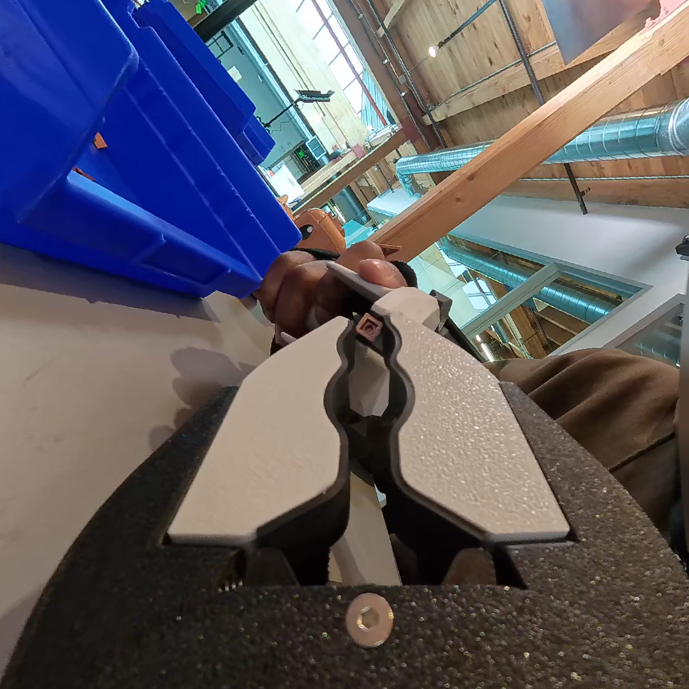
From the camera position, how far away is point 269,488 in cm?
7.1

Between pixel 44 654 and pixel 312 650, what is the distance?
0.03 metres

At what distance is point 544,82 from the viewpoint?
3365 mm

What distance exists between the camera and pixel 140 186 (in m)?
0.37

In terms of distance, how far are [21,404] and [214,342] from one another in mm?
176

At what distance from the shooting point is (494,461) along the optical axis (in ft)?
0.24

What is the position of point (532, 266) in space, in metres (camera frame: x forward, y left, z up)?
(4.248, -2.090, 0.855)

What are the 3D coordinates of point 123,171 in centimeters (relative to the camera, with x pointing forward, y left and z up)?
(37.4, 19.5, 15.4)

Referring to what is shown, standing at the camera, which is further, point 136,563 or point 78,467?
point 78,467

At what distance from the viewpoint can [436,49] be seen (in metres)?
4.64

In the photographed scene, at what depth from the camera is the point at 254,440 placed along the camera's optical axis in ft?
0.27

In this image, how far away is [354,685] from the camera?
44 mm

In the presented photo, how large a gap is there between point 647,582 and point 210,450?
0.08 m

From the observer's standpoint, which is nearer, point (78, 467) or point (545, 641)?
point (545, 641)

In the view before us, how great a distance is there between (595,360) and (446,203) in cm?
161.7

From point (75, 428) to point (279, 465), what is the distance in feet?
0.40

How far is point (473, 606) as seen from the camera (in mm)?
49

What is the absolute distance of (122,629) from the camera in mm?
54

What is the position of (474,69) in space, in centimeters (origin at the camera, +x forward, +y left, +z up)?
(436.2, -146.9, 304.6)

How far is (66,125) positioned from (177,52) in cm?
86.2
